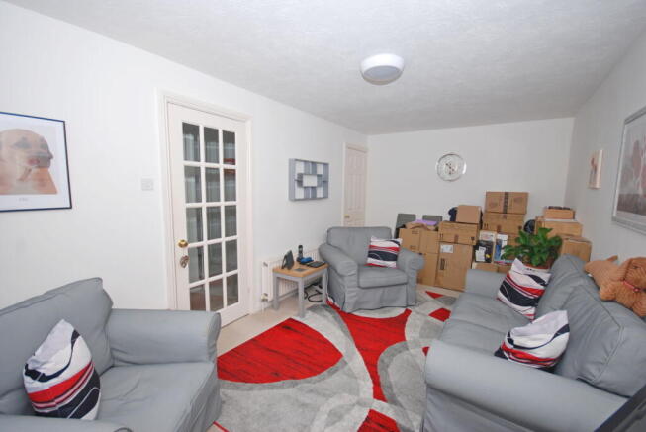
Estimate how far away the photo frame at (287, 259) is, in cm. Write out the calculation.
Edge pixels: (290, 250), (287, 269)
True size: about 22.1 cm
Size in pixels = sqrt((290 - 287)^2 + (269 - 250)^2) = 19 px
Focal length: about 270 px
Depth = focal length * true size / size in pixels = 270 * 22.1 / 19 = 314.1 cm
